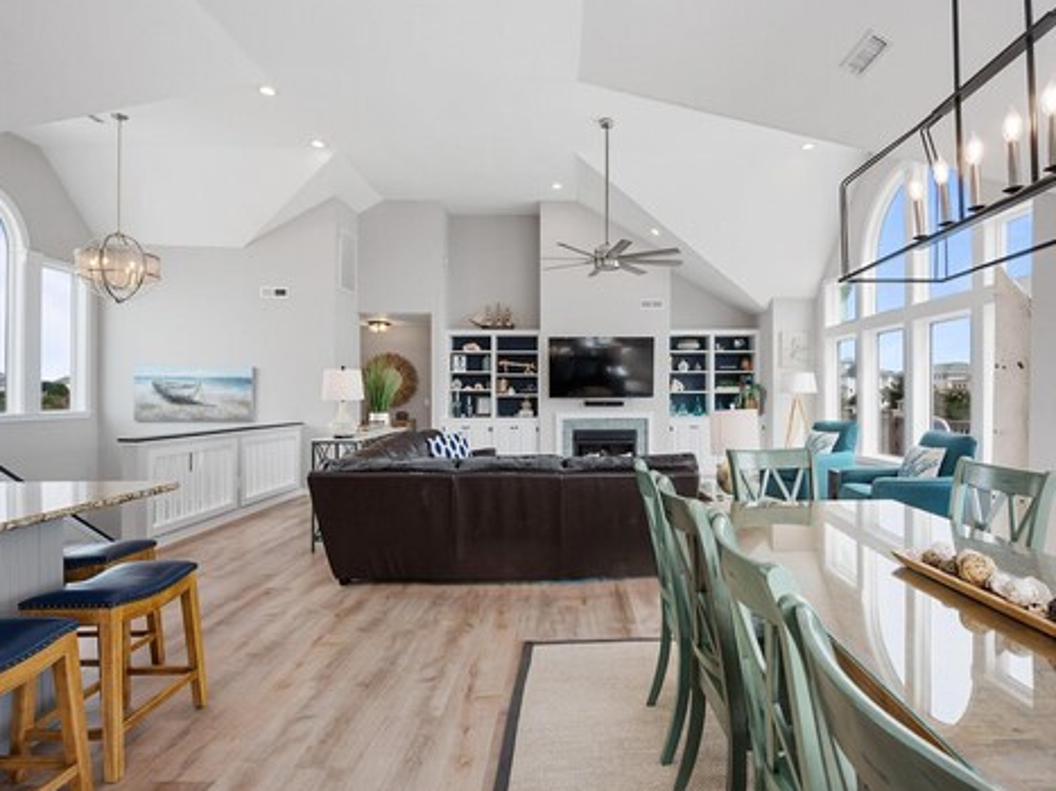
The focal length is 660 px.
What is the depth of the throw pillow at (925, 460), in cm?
511.3
